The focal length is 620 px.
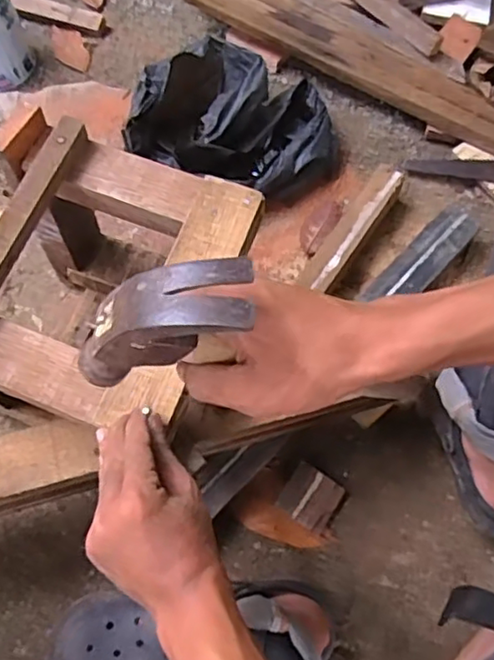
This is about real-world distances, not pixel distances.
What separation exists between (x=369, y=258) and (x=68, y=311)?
0.39 metres

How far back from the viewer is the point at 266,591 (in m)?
0.62

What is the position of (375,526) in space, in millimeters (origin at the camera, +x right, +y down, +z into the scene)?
(144, 219, 703)

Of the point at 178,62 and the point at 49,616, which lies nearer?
the point at 49,616

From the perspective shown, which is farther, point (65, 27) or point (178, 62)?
point (65, 27)

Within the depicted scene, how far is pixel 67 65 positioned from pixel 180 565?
0.79 meters

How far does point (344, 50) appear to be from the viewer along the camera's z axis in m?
0.88

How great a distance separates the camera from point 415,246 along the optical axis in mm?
786

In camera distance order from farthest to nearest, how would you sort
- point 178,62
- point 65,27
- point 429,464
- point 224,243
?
1. point 65,27
2. point 178,62
3. point 429,464
4. point 224,243

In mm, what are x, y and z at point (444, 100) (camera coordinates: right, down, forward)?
(277, -321, 863)

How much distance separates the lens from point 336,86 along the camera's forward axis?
0.91m

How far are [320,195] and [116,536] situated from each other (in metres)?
0.58

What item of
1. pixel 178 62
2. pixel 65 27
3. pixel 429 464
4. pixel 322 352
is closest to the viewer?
pixel 322 352

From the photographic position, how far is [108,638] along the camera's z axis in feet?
1.91

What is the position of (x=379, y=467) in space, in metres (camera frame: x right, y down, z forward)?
(0.154, 0.159, 0.728)

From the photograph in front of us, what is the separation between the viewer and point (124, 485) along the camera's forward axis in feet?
1.33

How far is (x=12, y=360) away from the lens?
49.7cm

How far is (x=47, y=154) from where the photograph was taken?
0.54 metres

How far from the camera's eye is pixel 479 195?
0.86 m

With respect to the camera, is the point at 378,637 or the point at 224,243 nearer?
the point at 224,243

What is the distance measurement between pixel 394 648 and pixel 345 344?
473 millimetres

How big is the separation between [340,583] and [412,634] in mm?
87

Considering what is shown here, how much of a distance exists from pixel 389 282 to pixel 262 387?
0.47 meters
